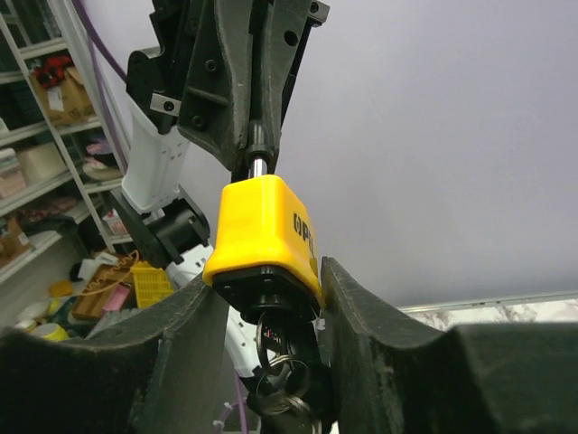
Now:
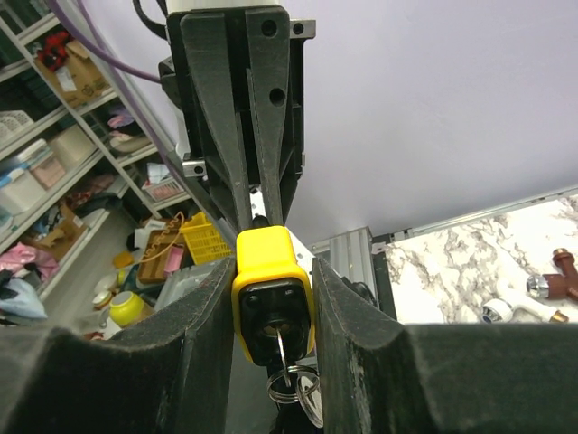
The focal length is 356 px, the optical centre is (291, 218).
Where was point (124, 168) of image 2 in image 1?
[89, 195]
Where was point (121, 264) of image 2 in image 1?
[57, 293]
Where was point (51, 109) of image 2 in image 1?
[31, 122]
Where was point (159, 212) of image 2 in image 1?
[114, 246]
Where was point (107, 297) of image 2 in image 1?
[31, 326]
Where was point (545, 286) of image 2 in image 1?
hidden
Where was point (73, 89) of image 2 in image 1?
[60, 110]
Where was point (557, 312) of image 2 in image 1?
hidden
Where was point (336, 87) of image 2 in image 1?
[310, 164]
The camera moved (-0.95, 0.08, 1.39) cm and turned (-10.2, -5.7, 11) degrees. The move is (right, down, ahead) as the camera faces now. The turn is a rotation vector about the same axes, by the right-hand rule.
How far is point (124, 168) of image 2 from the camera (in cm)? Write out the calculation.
Same point in image 1: (89, 195)
Lens distortion: small
Corrected for the turn = (89, 195) rotated by (10.2, 5.7, -11) degrees = (124, 168)
Disparity in x = 124 − 124 = 0 px, too small to triangulate
Depth by eye ≈ 239.5 cm
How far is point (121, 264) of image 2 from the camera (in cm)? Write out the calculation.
Same point in image 1: (57, 293)
Lens distortion: small
Corrected for the turn = (57, 293) rotated by (10.2, 5.7, -11) degrees = (121, 263)
Disparity in y = 263 − 264 = -1 px, too small to triangulate
Depth by eye ≈ 263.2 cm
